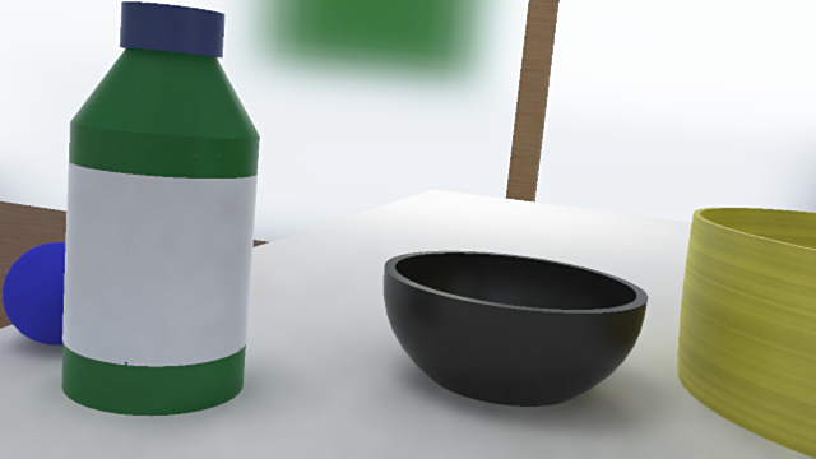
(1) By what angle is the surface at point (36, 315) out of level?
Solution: 79°
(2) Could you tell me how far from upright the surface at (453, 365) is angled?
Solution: 32°
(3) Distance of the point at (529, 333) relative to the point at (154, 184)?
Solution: 11.8 centimeters
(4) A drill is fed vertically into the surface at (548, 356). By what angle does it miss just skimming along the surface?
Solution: 15°
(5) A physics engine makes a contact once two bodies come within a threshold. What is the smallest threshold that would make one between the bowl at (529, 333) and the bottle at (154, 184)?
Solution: 4.7 centimeters
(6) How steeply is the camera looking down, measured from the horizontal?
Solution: 9°
